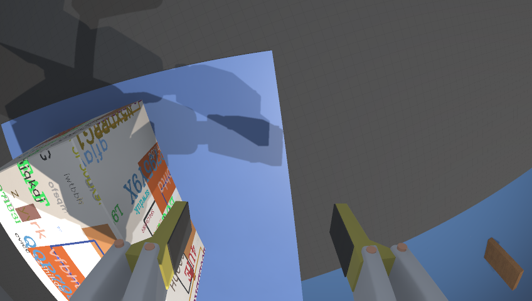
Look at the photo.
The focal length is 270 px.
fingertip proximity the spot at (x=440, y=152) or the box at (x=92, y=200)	the box
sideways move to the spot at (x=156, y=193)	left: 74 mm
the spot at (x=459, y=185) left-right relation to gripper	right
